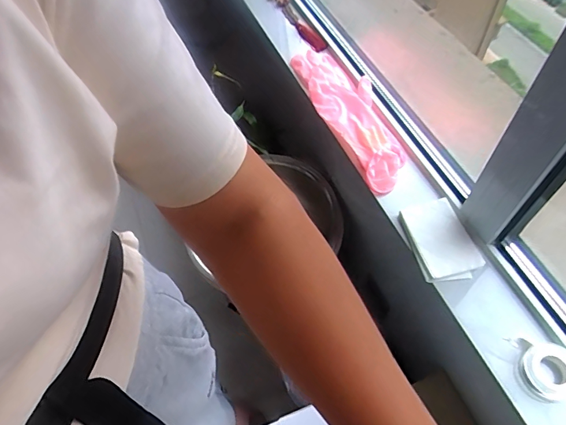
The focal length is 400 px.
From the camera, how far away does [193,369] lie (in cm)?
43.7

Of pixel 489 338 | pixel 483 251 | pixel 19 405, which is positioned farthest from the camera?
pixel 483 251

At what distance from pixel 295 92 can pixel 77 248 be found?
0.809 metres

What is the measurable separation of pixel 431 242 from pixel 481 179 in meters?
0.131

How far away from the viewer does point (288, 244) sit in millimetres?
262

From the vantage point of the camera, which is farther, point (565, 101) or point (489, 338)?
point (489, 338)

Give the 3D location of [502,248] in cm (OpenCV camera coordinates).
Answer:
(35.3, 5.8, 65.1)

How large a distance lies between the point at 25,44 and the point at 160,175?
0.312 feet

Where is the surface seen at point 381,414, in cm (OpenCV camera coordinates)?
(5.7, 11.7, 23.5)

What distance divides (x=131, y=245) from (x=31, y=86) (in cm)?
23.5

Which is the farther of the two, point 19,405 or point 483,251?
point 483,251

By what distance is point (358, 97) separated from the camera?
2.766 ft

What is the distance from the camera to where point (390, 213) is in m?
0.699

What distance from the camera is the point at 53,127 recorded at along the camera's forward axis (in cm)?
17.3

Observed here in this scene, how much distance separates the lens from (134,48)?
210 millimetres

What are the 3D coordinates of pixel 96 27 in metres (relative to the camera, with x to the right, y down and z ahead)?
(-0.091, -0.090, 0.196)

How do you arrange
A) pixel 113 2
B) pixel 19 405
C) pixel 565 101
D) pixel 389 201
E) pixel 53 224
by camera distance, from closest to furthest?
pixel 53 224 < pixel 113 2 < pixel 19 405 < pixel 565 101 < pixel 389 201

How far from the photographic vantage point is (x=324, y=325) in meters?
0.248

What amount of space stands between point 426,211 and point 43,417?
23.45 inches

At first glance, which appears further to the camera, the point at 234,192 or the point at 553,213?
the point at 553,213

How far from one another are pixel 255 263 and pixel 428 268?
44.3 centimetres

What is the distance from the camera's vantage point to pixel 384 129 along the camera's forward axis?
2.586 feet

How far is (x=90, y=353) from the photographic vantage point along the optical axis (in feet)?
0.951
